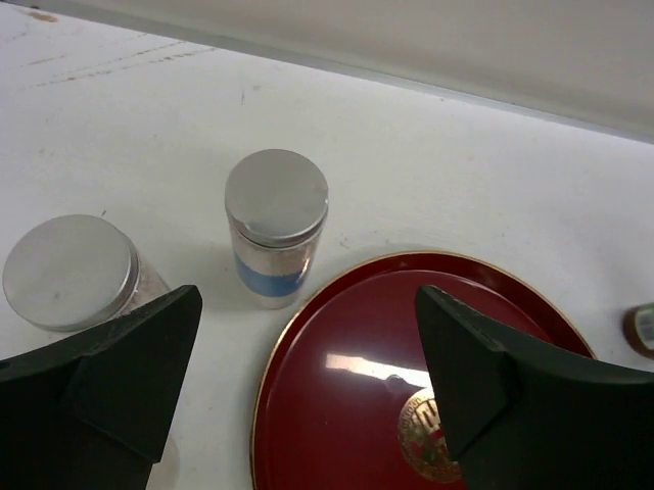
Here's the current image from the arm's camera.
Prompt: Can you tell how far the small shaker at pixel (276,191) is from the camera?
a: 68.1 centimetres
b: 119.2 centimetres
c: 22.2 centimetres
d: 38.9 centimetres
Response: c

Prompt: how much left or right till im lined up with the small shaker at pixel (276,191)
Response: Left by 1.9 centimetres.

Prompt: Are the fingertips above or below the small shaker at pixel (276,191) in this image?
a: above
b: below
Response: b

